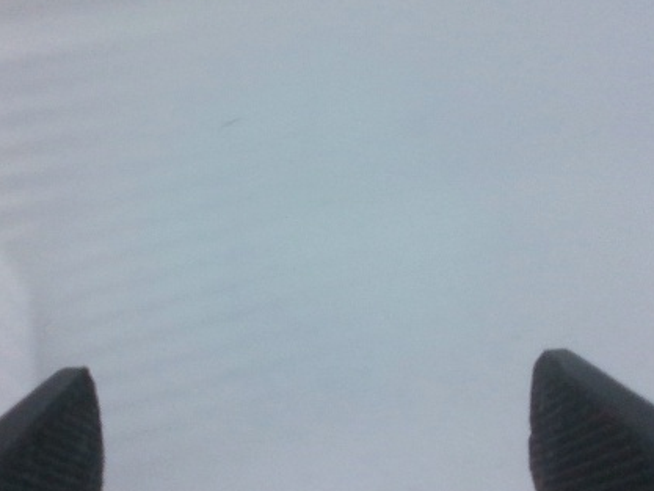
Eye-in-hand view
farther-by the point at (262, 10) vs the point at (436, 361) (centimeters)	6.3
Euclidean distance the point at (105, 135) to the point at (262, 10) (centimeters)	13.4
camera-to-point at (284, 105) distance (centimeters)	44.4
